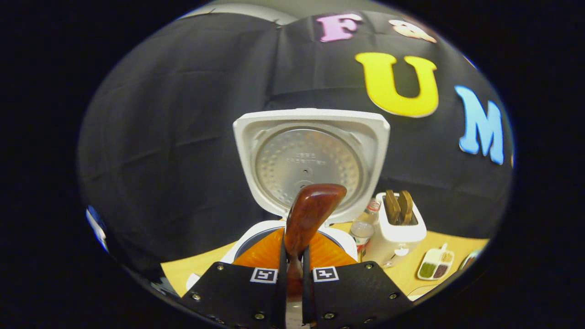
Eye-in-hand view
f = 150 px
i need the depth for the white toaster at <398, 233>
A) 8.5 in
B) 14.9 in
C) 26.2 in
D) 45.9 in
A)

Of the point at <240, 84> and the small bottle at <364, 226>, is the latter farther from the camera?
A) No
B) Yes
A)

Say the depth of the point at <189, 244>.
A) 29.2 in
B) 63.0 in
A)

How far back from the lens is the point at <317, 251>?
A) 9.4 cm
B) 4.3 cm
A)

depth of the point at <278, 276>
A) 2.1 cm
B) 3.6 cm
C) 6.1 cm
C)

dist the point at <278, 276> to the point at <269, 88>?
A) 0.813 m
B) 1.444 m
A)

